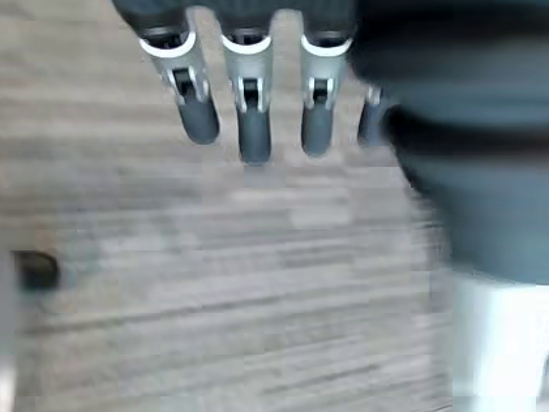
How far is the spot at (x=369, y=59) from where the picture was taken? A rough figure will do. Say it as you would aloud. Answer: eighty-two millimetres
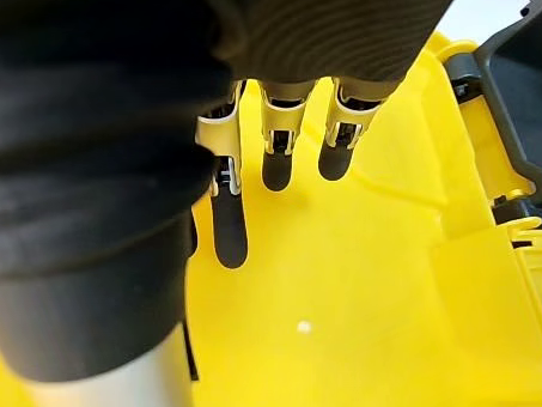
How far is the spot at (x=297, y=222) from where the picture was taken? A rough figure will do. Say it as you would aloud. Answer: two hundred eight millimetres
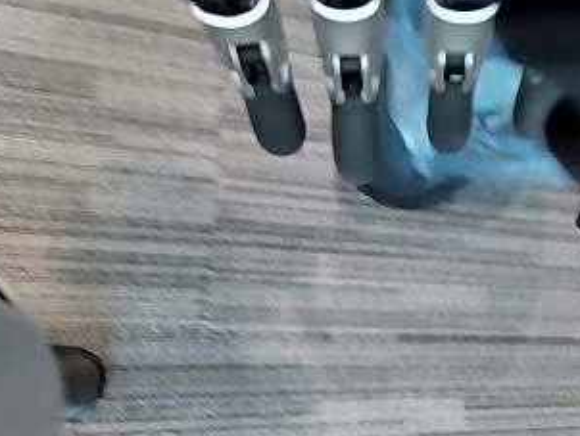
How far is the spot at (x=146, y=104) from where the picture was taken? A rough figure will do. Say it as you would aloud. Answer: five hundred ninety-six millimetres
